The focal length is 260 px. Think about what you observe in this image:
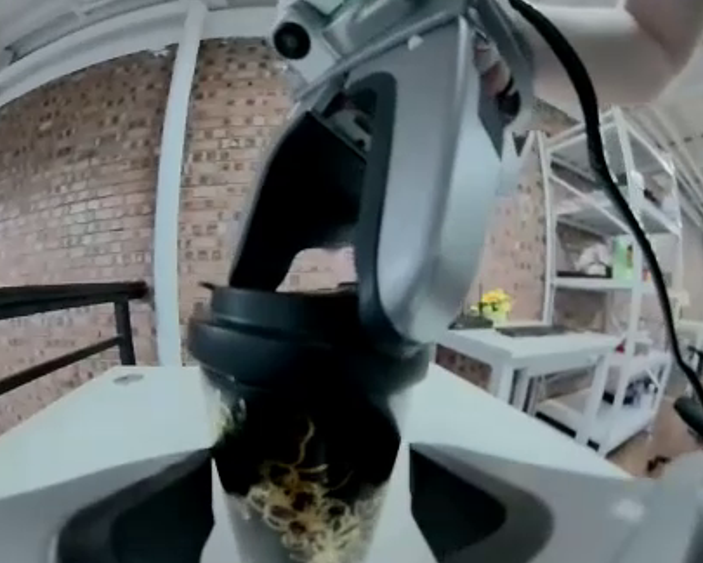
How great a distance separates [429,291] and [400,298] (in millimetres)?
10

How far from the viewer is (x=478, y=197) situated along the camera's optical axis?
91 millimetres

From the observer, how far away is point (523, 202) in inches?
58.88

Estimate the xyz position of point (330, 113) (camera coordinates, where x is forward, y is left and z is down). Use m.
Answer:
(0.133, 0.008, -0.091)

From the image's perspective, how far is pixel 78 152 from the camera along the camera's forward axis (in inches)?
33.81

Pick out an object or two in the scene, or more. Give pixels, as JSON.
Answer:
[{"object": "travel cup", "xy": [308, 527]}]

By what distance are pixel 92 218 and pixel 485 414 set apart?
1.616 m

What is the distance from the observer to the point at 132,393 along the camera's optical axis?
33.3cm

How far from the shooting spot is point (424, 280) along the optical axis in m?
0.081

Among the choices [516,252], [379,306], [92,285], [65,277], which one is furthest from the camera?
[516,252]

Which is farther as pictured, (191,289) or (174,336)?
(191,289)

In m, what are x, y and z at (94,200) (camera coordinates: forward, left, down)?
(0.893, 1.202, -0.453)

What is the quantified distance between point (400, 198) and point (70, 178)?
1.681 meters

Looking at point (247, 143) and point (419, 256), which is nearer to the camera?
point (419, 256)

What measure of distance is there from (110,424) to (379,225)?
42.6cm

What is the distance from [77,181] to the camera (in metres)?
0.860

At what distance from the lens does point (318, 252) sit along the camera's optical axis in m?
1.179

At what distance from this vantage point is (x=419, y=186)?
0.086m
